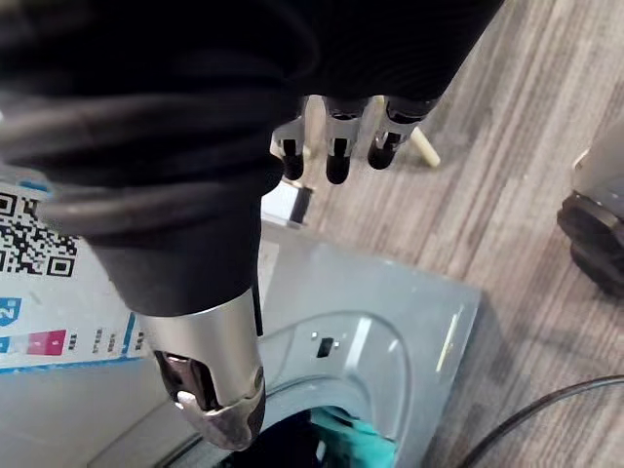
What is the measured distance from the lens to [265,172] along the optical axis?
0.200 feet

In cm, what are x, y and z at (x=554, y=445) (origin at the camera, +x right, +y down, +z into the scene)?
(40.1, 32.1, 45.6)

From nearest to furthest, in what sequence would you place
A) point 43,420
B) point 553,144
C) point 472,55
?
point 43,420 → point 553,144 → point 472,55

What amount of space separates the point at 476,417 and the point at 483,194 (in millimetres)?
419

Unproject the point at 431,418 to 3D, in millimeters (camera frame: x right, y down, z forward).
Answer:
(224, 305, 511)

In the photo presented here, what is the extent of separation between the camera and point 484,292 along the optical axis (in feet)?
1.812

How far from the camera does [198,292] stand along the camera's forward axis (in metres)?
0.061

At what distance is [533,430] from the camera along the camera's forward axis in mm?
476

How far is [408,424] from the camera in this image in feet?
1.379

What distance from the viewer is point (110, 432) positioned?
0.406ft

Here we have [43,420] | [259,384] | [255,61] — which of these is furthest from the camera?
[43,420]

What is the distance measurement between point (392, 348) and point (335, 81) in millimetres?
301

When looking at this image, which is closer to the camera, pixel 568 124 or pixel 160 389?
pixel 160 389

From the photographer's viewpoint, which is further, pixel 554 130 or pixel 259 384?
pixel 554 130

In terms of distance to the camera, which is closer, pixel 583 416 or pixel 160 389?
pixel 160 389

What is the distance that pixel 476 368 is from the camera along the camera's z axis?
0.542m

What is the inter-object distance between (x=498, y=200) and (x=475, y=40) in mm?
595

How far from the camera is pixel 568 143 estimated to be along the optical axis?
500mm

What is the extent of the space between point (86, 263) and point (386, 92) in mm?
118

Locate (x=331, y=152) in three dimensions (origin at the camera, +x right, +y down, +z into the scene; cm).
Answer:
(1.6, -5.2, 16.7)

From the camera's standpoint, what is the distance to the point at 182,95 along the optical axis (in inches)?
1.75

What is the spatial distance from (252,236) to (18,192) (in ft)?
0.283

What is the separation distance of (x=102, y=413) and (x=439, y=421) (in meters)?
0.622
